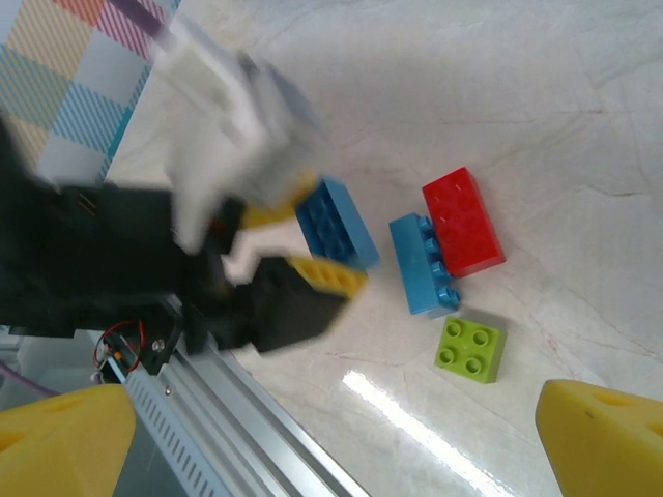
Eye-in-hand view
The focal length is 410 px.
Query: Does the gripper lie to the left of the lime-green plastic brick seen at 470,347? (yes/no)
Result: Yes.
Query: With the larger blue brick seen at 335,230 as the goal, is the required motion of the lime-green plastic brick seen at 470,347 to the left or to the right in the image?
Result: Left.
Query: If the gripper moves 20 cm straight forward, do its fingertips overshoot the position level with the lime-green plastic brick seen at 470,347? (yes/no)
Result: Yes.
